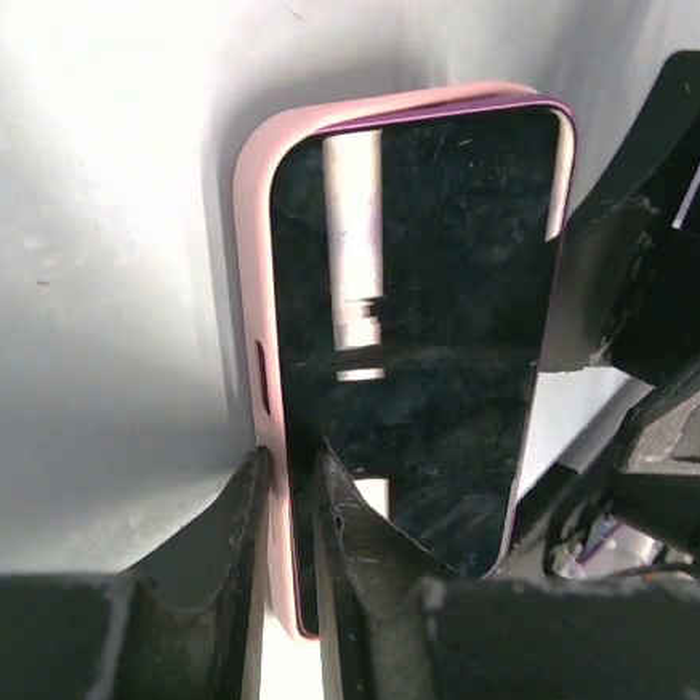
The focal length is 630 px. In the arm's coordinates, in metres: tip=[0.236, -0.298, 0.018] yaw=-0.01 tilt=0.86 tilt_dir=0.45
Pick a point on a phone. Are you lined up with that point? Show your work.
Phone: at (398, 217)
Going straight down, the gripper lands at: (291, 463)
Gap right in the image ≈ 0.020 m
Gap up in the image ≈ 0.057 m
Image right, in the arm's axes = (cos(yaw), sin(yaw)) = (cos(-0.01), sin(-0.01)) = (1.000, -0.010)
Image up, in the arm's axes = (-sin(yaw), cos(yaw)) = (0.010, 1.000)
Move = gap right · image right + gap up · image up = 0.020 · (1.000, -0.010) + 0.057 · (0.010, 1.000) = (0.021, 0.057) m
New position = tip + move = (0.236, -0.298) + (0.021, 0.057) = (0.257, -0.241) m
Distance to move = √(0.021² + 0.057²) = 0.061 m
Lined up (within 0.02 m)? 0.061 ≥ 0.02, so no
